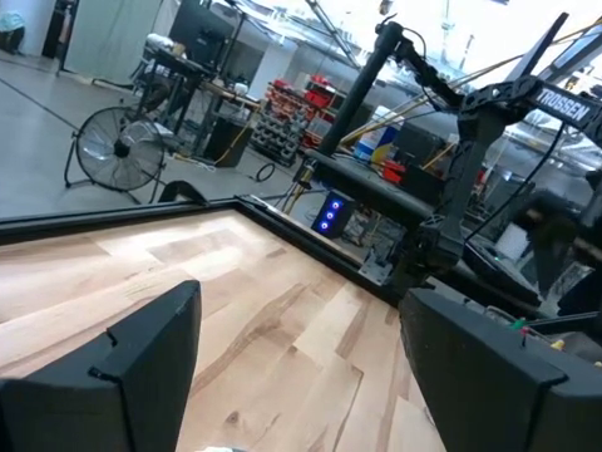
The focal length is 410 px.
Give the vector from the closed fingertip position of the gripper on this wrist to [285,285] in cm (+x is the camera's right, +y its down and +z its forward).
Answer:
(-2.6, 7.0, 50.2)

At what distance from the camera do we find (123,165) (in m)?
2.41

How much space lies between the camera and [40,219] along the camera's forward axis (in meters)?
0.44

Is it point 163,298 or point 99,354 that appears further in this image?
point 163,298

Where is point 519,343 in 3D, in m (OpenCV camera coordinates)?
(0.039, 0.021, 0.076)

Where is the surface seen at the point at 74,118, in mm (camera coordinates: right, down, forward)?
(-1897, -899, 3248)

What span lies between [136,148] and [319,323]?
2.23 metres

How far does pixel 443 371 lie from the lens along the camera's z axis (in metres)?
0.09

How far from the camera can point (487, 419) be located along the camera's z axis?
0.08 metres

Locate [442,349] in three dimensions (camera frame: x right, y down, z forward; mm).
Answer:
(30, 27, 89)

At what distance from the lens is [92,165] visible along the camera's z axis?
2290 millimetres

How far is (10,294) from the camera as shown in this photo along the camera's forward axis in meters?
0.32

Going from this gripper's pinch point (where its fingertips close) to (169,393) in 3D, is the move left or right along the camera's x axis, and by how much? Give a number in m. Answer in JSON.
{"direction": "left", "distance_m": 0.026}

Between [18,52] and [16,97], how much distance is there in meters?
1.15

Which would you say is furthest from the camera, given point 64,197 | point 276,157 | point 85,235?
point 276,157

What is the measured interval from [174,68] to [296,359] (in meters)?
3.23

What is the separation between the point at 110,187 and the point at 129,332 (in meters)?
2.59

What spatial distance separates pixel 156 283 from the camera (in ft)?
1.48

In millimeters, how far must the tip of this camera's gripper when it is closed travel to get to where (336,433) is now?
305

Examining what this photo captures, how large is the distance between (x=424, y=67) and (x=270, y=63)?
3658 mm

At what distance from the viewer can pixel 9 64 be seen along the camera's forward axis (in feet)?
12.49

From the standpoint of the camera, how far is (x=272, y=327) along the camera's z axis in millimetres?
488

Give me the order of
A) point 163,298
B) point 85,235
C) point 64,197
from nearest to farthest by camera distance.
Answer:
point 163,298
point 85,235
point 64,197

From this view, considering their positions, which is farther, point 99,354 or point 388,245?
point 388,245

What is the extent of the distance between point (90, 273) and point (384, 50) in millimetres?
868

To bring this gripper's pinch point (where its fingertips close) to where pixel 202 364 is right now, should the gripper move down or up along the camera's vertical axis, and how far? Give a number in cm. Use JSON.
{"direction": "down", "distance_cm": 10.8}
